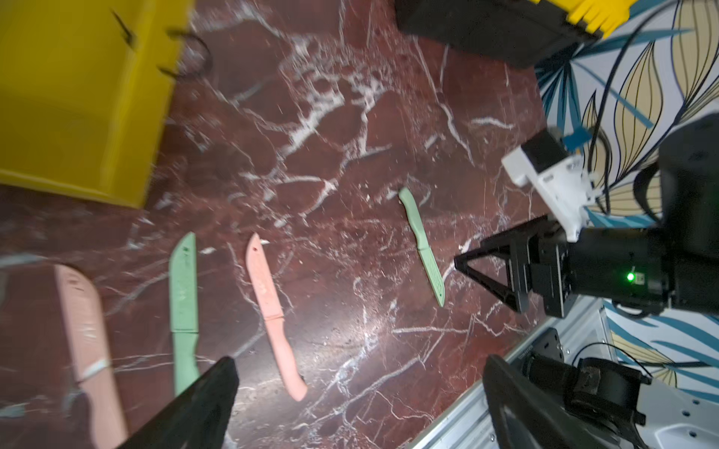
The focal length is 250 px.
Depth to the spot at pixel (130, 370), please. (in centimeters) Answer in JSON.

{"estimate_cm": 21.4}

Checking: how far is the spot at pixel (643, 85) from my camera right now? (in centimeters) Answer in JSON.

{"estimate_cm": 45.8}

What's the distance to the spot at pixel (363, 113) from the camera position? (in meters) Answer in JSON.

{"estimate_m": 0.343}

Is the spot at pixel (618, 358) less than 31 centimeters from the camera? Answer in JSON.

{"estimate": false}

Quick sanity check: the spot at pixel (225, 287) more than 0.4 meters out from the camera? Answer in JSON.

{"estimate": false}

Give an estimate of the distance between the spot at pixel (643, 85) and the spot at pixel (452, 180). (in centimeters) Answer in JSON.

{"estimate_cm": 40.8}

